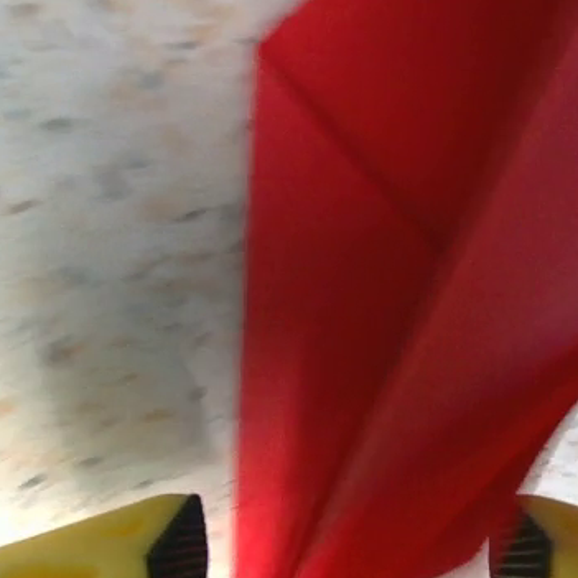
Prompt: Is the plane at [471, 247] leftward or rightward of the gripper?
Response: right

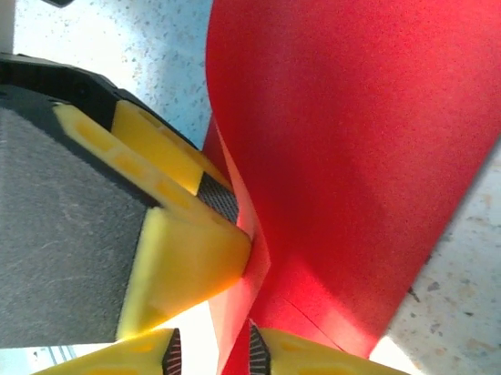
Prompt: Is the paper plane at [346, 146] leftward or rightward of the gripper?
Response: right

